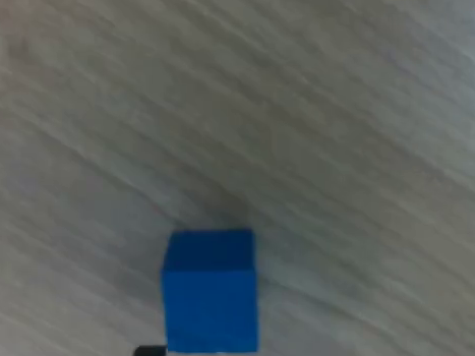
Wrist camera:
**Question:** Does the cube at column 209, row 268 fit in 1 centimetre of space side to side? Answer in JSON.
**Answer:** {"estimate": false}

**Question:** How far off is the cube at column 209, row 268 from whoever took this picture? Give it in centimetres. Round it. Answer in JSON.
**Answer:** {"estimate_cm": 17}

